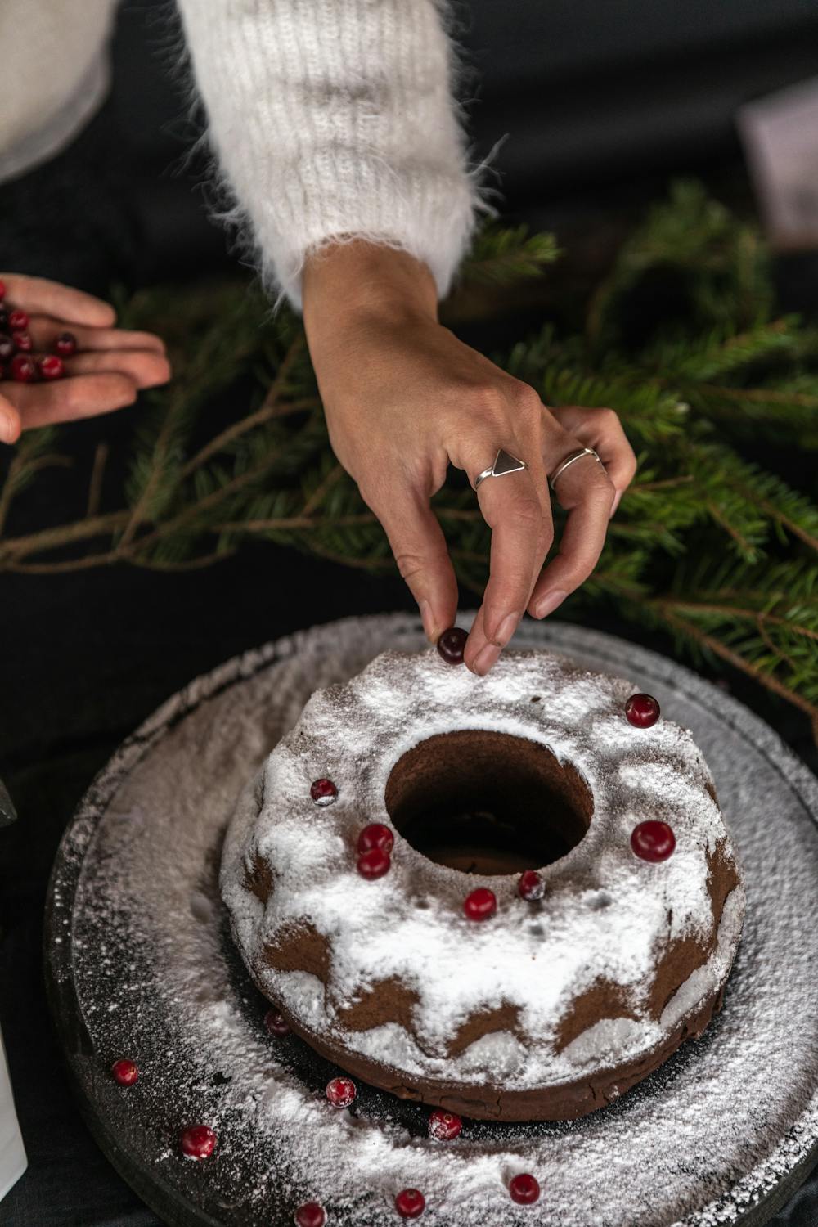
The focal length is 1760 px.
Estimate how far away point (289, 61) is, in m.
0.862
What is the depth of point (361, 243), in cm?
86.4
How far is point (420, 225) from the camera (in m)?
0.876
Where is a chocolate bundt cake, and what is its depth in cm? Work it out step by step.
Pixel: (486, 885)
Endpoints: (232, 822), (736, 944)
Apparent size = sqrt((736 - 232)**2 + (944 - 822)**2) = 519 px
True size ~ 21.5 cm
Distance = focal length * true size / apparent size = 1760 * 21.5 / 519 = 72.9 cm
